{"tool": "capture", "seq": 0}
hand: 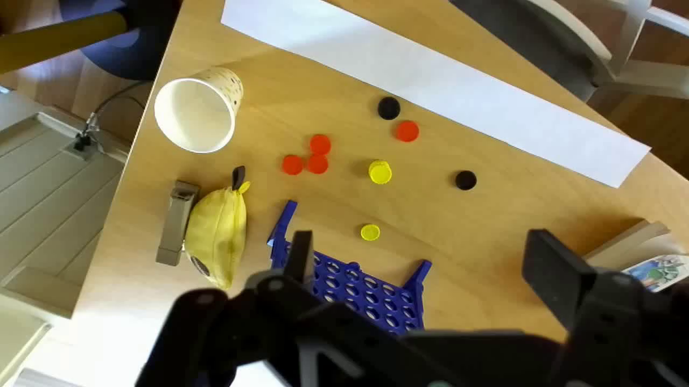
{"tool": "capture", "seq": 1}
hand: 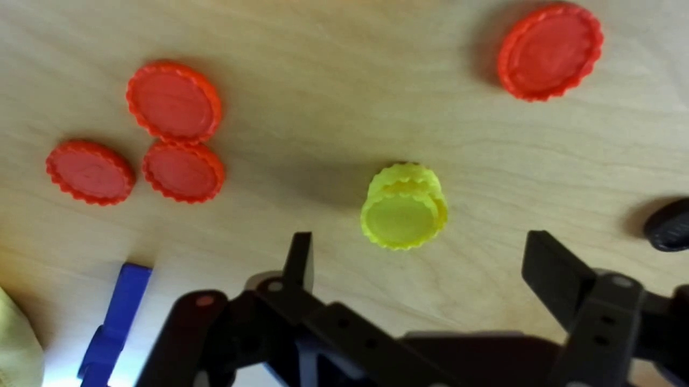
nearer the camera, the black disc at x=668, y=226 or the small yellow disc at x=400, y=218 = small yellow disc
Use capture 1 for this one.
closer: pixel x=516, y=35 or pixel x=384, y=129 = pixel x=516, y=35
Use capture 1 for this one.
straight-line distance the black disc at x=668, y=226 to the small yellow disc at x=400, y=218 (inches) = 5.2
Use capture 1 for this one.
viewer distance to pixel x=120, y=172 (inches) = 6.4
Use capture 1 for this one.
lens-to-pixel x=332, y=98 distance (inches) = 5.7
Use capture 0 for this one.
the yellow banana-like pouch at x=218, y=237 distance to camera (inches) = 24.7
